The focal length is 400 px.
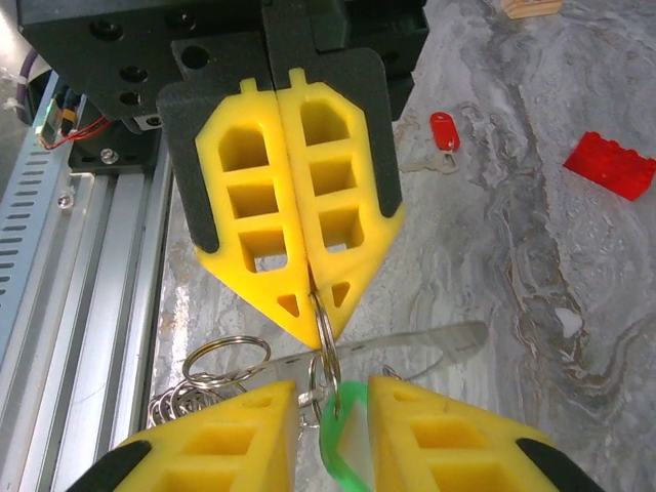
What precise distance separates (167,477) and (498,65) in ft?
1.552

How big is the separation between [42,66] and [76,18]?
1.326ft

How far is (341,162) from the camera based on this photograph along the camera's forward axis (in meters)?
0.095

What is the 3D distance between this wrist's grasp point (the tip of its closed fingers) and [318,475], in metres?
0.173

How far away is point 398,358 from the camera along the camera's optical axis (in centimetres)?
27.0

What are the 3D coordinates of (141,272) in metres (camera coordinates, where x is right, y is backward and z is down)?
(-0.139, -0.295, 0.019)

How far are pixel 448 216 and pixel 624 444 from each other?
0.189 m

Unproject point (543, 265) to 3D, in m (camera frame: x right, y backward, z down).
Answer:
(0.165, -0.307, 0.015)

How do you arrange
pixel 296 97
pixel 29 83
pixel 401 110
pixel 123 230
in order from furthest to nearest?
pixel 29 83, pixel 123 230, pixel 401 110, pixel 296 97

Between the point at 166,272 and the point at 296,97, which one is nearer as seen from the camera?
the point at 296,97

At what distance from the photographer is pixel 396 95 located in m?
0.140

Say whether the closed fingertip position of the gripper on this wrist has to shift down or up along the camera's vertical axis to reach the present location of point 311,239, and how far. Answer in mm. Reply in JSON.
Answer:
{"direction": "up", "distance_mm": 37}

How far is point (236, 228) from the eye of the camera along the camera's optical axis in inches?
3.62

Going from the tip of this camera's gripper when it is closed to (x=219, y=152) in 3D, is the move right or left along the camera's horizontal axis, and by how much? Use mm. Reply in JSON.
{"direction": "left", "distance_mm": 26}

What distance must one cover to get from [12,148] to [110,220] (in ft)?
0.415

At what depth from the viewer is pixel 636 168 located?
1.075 ft

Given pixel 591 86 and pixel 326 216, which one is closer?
pixel 326 216

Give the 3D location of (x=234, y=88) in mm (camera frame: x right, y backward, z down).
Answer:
(-22, -91, -36)

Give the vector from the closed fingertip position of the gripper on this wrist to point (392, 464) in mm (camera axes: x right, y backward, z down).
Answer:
(9, 31, -1)

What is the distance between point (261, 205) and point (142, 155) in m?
0.284

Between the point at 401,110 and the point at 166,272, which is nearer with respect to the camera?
the point at 401,110

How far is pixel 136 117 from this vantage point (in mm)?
120

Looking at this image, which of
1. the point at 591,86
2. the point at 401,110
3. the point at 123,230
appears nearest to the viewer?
the point at 401,110

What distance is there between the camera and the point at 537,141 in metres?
0.369

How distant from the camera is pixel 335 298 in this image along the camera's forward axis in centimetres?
10.1

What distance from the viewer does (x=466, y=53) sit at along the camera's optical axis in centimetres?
42.8
